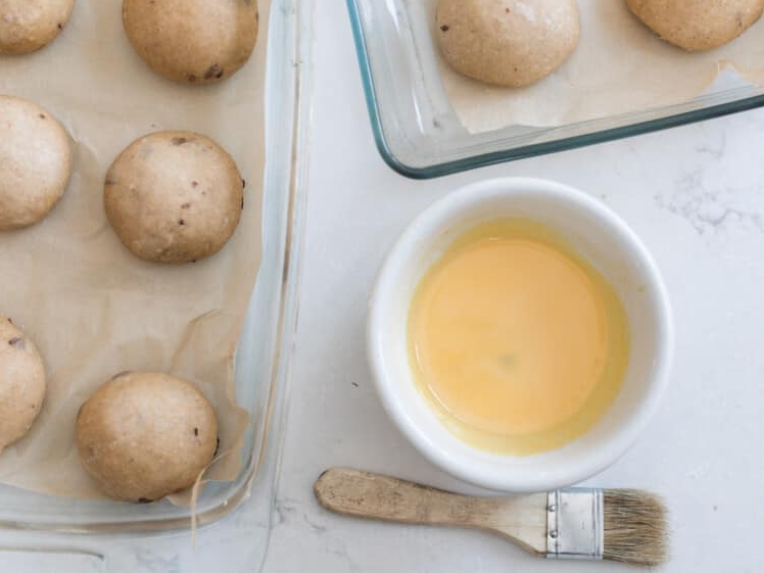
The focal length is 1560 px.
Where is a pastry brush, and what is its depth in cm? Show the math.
Pixel: (514, 516)
Edge pixels: (313, 487), (667, 534)
Apparent size = √((667 − 313)² + (534 − 487)²) = 357 px
Physical size ≈ 15.4 cm
Depth = focal length × physical size / apparent size = 1560 × 15.4 / 357 = 67.3 cm
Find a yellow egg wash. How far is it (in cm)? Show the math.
Pixel: (516, 338)
Edge pixels: (476, 227), (556, 446)
Apparent size = √((556 − 476)² + (446 − 227)²) = 233 px
Physical size ≈ 9.7 cm
Depth = focal length × physical size / apparent size = 1560 × 9.7 / 233 = 64.9 cm
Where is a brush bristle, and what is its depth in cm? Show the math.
Pixel: (634, 527)
Edge pixels: (618, 488), (651, 565)
Apparent size = √((651 − 618)² + (565 − 488)²) = 84 px
Physical size ≈ 3.6 cm
Depth = focal length × physical size / apparent size = 1560 × 3.6 / 84 = 66.9 cm
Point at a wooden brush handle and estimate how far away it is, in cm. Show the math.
Pixel: (432, 506)
Edge pixels: (313, 487), (544, 523)
Apparent size = √((544 − 313)² + (523 − 487)²) = 234 px
Physical size ≈ 10.2 cm
Depth = focal length × physical size / apparent size = 1560 × 10.2 / 234 = 68.0 cm
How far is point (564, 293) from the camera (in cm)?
65.3
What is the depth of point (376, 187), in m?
0.690
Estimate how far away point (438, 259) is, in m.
0.645
